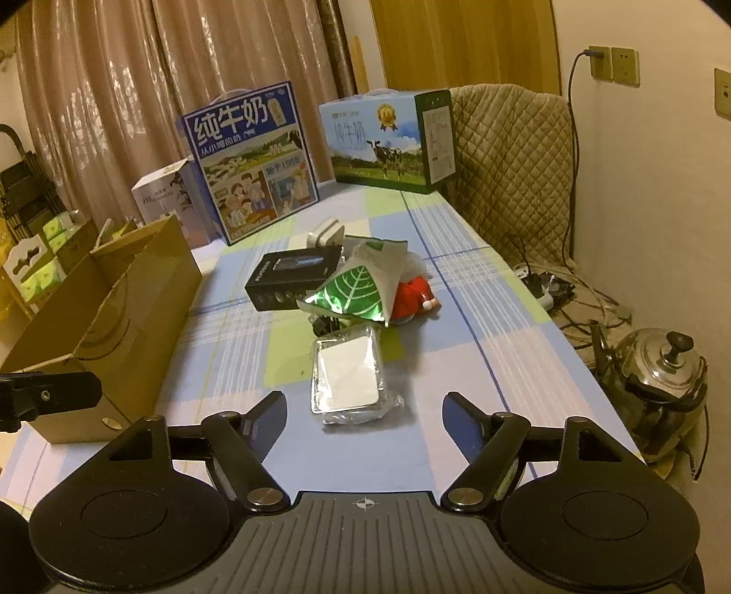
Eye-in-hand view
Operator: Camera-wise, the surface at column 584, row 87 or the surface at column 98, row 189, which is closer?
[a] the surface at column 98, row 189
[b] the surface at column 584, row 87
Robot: b
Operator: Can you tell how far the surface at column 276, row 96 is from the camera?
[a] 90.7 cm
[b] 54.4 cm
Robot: b
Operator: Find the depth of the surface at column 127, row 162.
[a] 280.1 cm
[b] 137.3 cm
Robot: b
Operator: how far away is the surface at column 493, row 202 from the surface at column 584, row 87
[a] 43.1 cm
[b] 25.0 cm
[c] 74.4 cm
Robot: a
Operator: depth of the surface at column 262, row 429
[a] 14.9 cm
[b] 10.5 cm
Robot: b
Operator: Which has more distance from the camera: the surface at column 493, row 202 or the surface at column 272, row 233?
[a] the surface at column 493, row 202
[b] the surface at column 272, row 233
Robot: a
